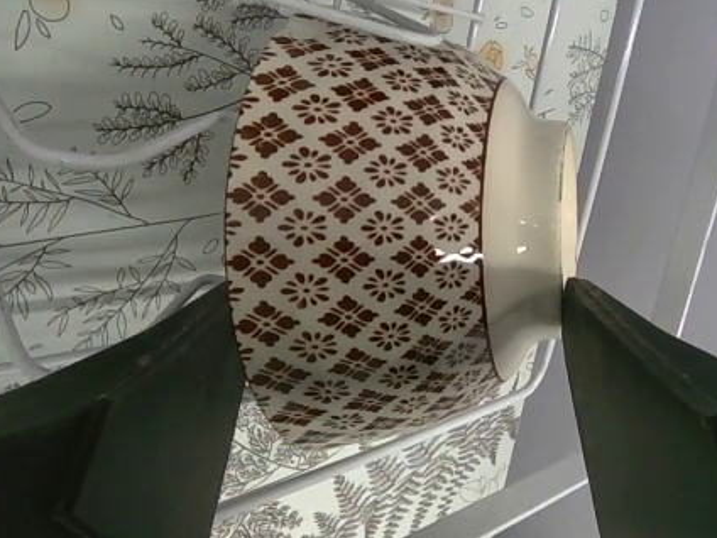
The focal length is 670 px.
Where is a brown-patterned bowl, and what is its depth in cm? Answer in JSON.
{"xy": [399, 220], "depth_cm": 12.5}
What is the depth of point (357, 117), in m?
0.132
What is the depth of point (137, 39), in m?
0.186
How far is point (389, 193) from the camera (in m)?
0.125
